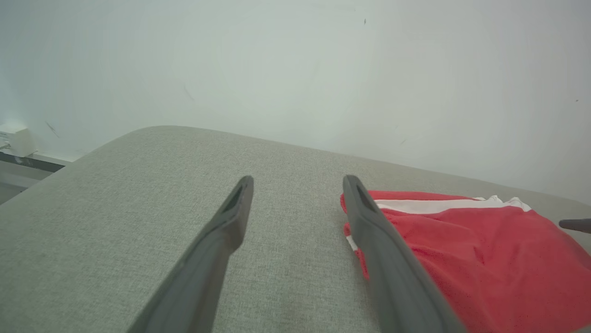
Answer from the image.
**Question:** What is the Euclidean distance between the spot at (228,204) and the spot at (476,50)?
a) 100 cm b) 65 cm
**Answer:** b) 65 cm

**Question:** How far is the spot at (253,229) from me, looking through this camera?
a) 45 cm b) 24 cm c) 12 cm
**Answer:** b) 24 cm

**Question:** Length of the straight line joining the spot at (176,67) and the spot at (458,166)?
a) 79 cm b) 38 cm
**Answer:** a) 79 cm

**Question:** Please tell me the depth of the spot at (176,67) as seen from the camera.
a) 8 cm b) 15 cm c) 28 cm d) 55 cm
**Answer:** d) 55 cm

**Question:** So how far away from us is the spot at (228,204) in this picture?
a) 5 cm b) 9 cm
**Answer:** b) 9 cm

